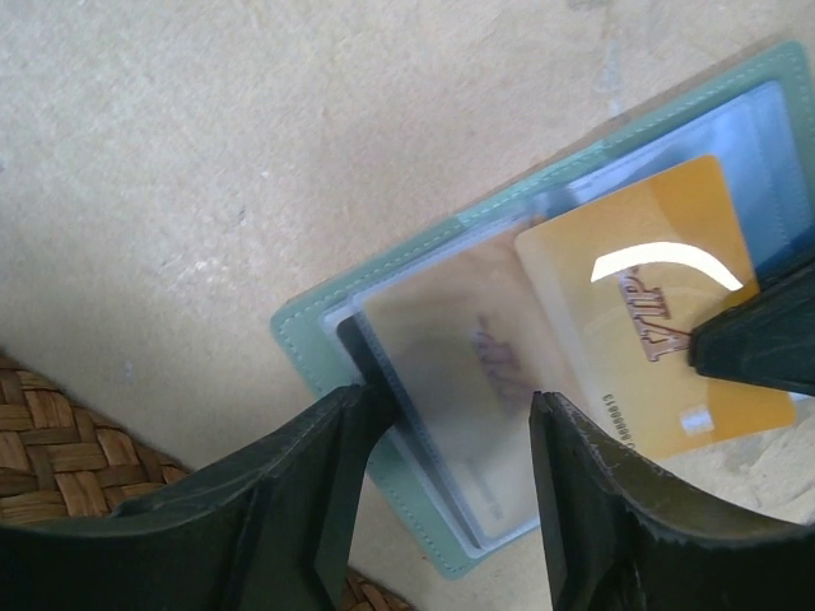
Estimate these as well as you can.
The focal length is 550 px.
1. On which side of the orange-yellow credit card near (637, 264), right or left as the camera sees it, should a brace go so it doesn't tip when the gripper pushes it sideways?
right
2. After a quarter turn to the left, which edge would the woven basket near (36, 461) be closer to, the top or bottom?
bottom
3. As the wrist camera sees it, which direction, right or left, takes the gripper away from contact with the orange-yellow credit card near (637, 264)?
left
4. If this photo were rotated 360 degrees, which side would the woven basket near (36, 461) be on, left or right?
left
